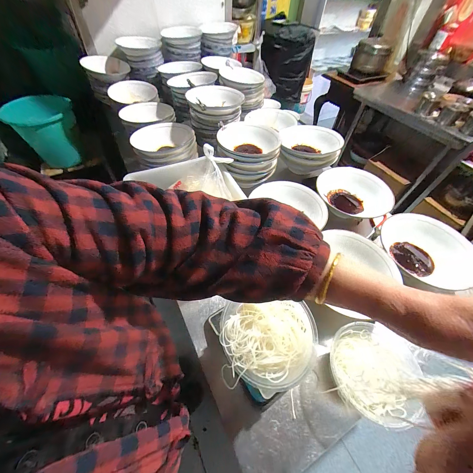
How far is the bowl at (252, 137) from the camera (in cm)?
75.9
